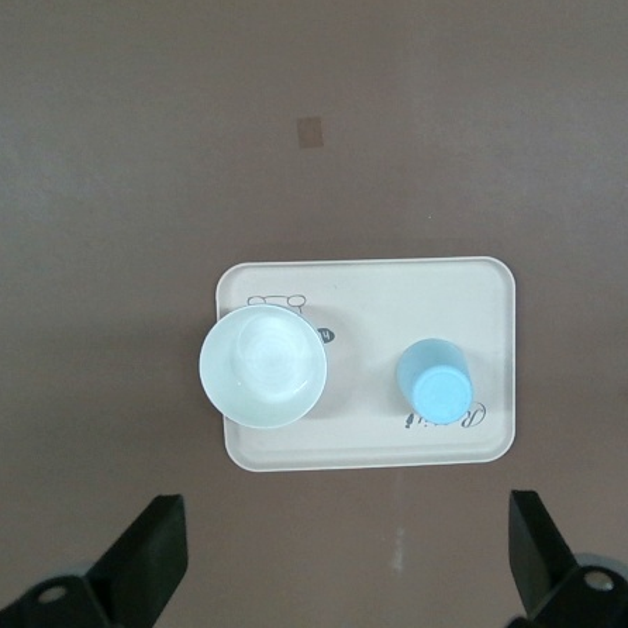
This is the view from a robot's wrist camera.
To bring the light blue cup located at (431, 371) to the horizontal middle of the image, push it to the left.
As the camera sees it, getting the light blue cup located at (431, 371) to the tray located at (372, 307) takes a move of 5.4 cm to the left, 5.5 cm up and 8.1 cm forward.
